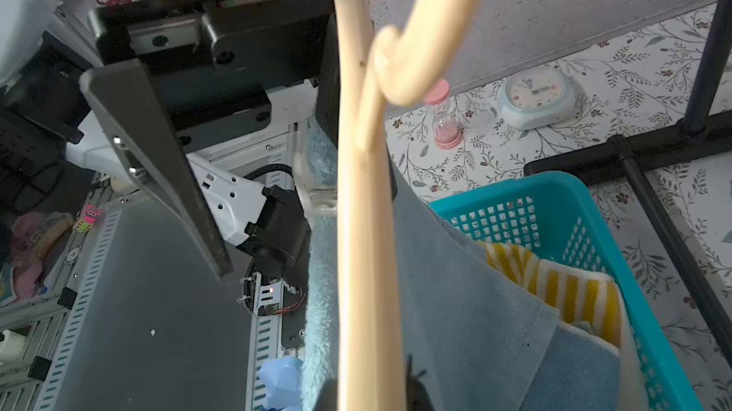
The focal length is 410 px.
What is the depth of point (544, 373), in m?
0.321
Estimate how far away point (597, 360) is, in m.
0.321
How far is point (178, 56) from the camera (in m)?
0.157
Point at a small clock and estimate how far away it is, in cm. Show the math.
Location: (538, 93)
Opposite edges: (529, 69), (544, 125)
Size in pixels = √((544 − 529)² + (125 − 69)²) = 58 px
Real size ≈ 9.1 cm
Depth = focal length × real size / size in pixels = 410 × 9.1 / 58 = 64.3 cm
